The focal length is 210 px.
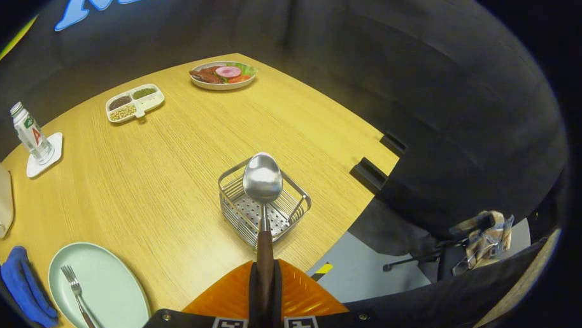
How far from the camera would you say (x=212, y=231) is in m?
0.265

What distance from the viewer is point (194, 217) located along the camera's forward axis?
274mm

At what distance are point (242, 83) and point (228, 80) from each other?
1.95 inches

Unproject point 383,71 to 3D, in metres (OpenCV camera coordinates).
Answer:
(0.387, -0.442, 0.725)

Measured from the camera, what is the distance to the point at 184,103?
1.574 feet

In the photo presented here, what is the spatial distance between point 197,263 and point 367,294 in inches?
49.67

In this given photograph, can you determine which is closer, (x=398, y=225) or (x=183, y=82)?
(x=183, y=82)

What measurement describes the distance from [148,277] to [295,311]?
24.1 cm

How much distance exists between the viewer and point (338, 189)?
38.2 centimetres

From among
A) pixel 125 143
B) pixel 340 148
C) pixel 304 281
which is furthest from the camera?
pixel 340 148

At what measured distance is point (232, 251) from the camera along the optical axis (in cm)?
25.1

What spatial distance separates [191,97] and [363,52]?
2.247ft

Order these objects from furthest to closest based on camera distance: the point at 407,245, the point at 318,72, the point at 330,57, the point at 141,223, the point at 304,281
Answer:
the point at 407,245 → the point at 318,72 → the point at 330,57 → the point at 141,223 → the point at 304,281

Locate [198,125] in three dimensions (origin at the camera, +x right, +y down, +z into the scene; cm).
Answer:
(-20.2, -10.2, 42.5)

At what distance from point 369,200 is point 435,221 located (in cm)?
126.0

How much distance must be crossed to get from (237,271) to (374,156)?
1.512 feet

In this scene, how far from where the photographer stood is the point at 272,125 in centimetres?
47.9

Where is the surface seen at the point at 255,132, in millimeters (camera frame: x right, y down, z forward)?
(-77, -80, 446)

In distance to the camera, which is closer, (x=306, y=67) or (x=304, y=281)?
(x=304, y=281)

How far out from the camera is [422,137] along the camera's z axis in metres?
0.848

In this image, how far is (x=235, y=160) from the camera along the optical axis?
375 millimetres

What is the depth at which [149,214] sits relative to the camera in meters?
0.253

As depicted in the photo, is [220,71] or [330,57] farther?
[330,57]
